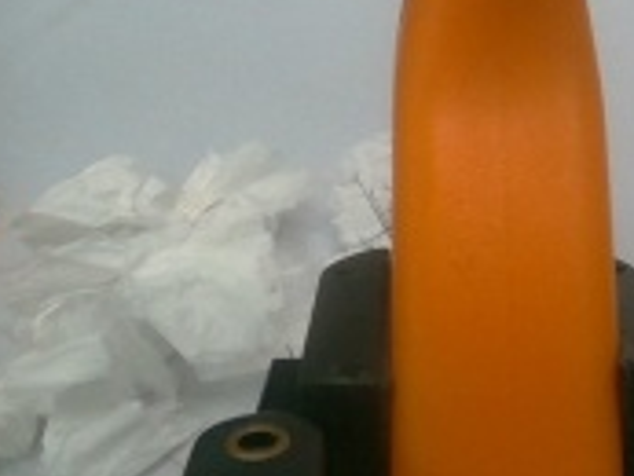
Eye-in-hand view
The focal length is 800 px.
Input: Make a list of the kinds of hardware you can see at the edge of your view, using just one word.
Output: Gripper
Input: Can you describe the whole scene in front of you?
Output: A smooth orange upright piece stands on the right, in front of black mechanical parts. Behind them on the left is a heap of crumpled white material. The background above it is pale grey.
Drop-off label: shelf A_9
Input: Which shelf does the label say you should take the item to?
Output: The label says to take it to shelf A_9.
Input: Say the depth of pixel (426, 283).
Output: 3.2 inches
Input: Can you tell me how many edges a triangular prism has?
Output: A triangular prism has nine edges.
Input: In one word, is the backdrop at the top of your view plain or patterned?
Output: Plain
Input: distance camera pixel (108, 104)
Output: 14.9 inches
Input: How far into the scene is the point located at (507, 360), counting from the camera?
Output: 3.0 inches
